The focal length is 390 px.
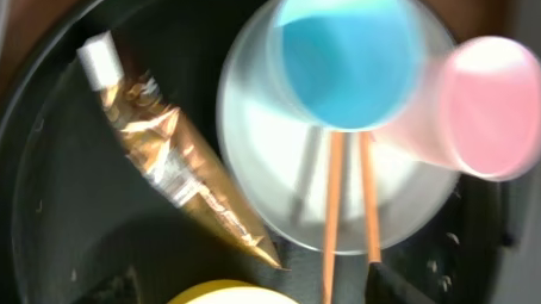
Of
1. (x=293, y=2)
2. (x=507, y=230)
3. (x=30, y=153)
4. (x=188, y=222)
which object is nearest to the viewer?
(x=293, y=2)

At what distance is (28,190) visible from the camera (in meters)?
0.216

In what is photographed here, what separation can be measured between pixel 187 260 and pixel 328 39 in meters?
0.167

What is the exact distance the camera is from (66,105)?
0.725 ft

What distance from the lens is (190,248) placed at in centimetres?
24.9

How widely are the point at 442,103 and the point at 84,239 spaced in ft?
0.707

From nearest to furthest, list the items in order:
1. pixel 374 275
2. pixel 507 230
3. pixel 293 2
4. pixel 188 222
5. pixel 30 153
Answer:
pixel 374 275 < pixel 293 2 < pixel 30 153 < pixel 188 222 < pixel 507 230

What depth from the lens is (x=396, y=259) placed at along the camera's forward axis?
11.87 inches

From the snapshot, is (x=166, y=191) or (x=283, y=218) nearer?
(x=166, y=191)

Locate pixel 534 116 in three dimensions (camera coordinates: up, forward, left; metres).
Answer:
(0.021, 0.228, -0.152)

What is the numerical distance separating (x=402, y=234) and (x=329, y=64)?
13.0 centimetres

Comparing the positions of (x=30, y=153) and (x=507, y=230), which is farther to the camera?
(x=507, y=230)

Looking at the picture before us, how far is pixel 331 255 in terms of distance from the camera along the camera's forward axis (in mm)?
253

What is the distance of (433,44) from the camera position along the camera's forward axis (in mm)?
285

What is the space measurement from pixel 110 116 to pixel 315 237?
0.151m

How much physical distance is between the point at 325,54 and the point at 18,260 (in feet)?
0.738

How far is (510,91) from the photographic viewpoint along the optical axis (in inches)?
9.30

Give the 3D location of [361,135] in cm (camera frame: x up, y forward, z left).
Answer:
(1.2, 27.0, -6.2)

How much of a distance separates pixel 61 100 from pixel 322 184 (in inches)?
6.93

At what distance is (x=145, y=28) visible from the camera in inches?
9.20

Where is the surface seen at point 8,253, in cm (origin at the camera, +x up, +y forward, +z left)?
(-5.7, 21.0, 14.7)

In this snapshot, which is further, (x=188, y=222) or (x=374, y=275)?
(x=188, y=222)

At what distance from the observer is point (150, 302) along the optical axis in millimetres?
242
